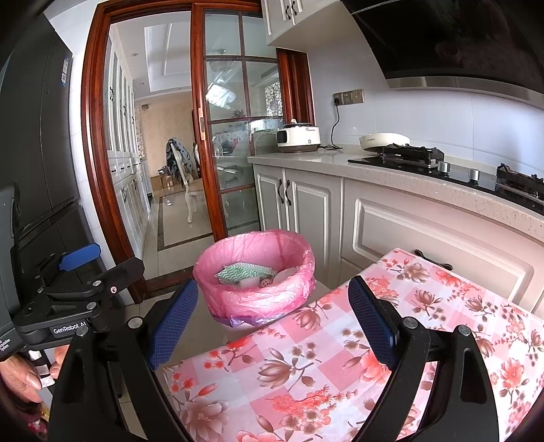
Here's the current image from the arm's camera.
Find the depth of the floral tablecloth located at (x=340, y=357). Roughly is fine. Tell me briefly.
Close to 261 millimeters.

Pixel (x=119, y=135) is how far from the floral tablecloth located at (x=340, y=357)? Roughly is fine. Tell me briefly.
2418 millimeters

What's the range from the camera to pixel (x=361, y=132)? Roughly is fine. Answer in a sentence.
It's about 1130 millimeters away.

